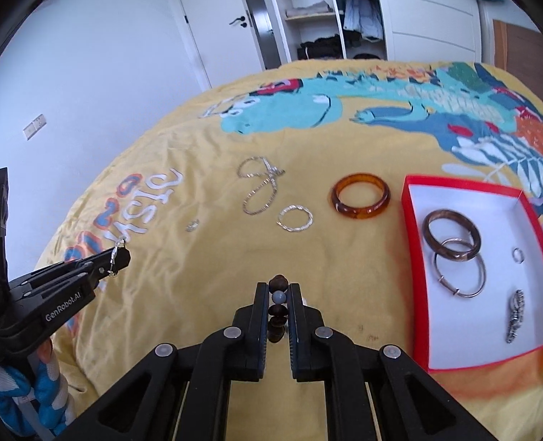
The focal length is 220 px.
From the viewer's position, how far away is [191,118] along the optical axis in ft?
2.25

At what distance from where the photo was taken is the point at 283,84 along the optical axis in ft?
2.26

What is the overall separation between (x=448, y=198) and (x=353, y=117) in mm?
275

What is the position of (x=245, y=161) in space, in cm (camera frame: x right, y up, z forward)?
(-4.5, 10.3, 37.6)

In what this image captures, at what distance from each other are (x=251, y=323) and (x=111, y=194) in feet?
1.89

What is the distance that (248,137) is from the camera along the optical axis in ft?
1.45

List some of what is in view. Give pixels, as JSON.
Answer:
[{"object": "small silver ring", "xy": [192, 224]}, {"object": "thin silver bangle", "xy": [294, 218]}, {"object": "amber bangle", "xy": [360, 200]}, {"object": "brown bangle", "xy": [438, 245]}, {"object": "looped silver chain", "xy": [260, 189]}, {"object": "silver hoop", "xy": [476, 285]}]

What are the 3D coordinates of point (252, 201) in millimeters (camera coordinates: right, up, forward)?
(-26, 26, 305)

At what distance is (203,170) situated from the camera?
0.40m

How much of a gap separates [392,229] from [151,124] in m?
2.02

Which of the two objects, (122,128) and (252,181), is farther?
(122,128)

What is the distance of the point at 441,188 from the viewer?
0.21 meters

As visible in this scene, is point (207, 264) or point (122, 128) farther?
point (122, 128)

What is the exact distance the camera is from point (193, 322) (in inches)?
7.88

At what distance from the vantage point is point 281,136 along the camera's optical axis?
40.3 centimetres

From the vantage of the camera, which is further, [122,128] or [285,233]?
[122,128]

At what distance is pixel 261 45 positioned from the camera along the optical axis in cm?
141.1

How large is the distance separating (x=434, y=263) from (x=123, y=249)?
301mm
